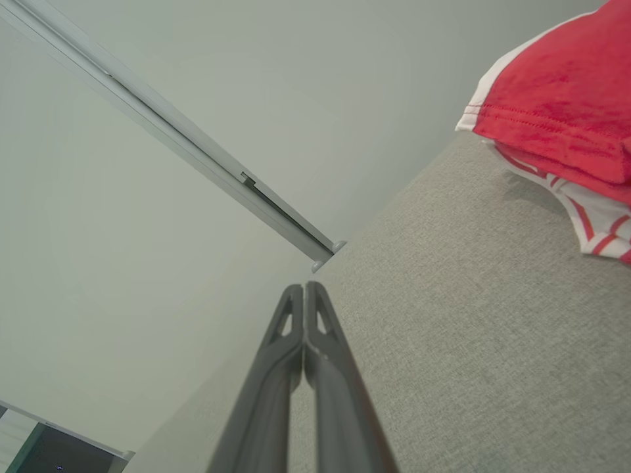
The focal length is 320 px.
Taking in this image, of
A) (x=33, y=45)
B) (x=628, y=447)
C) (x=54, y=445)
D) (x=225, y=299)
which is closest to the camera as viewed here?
(x=628, y=447)

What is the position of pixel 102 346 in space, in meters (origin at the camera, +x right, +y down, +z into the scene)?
(-0.586, 0.302, 0.837)

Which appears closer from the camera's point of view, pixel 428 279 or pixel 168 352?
pixel 428 279

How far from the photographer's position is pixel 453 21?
2.038 ft

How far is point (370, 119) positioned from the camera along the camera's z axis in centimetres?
67.7

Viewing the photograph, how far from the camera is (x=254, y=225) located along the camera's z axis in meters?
0.748

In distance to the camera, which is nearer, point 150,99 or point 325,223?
point 150,99

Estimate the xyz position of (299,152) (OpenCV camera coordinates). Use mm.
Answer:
(-35, -174, 691)

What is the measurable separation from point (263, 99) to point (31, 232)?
0.601m

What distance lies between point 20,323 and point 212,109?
756 mm

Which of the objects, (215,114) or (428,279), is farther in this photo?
(215,114)

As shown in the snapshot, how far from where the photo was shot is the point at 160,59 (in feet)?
1.972

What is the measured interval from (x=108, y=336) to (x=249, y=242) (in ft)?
1.577

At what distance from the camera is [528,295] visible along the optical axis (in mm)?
182

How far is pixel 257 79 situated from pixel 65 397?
3.443 ft

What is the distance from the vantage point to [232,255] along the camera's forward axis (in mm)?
770

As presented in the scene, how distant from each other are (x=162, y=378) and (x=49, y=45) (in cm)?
83.2

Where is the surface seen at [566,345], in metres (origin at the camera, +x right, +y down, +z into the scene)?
(0.118, 0.051, 0.152)

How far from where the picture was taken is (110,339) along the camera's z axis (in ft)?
2.727

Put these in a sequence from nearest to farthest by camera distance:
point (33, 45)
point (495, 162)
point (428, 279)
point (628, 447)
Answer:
point (628, 447) < point (428, 279) < point (495, 162) < point (33, 45)

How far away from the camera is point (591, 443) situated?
0.402ft

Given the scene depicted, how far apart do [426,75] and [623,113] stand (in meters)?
0.576

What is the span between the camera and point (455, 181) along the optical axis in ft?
1.060
